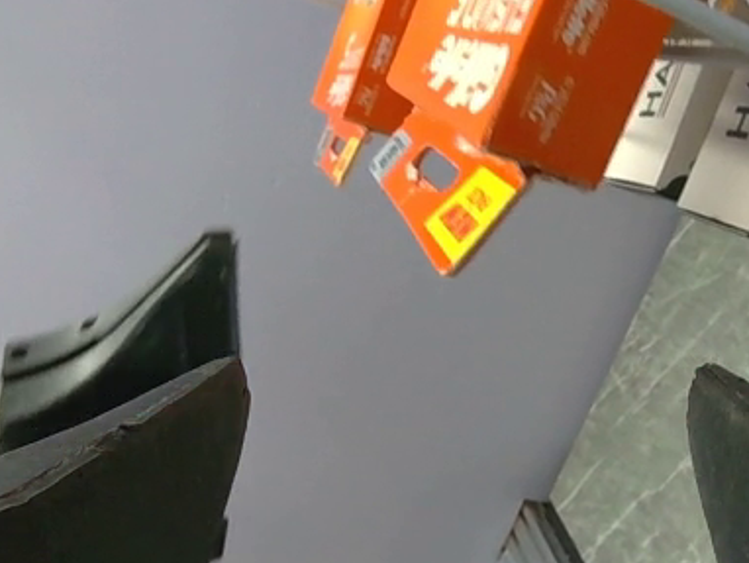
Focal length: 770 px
can u tell if the orange pack at (524, 51) is left or right of gripper right
How far must the jaws travel forward to reach the level of the orange pack at (524, 51), in m? Digits only. 0.031
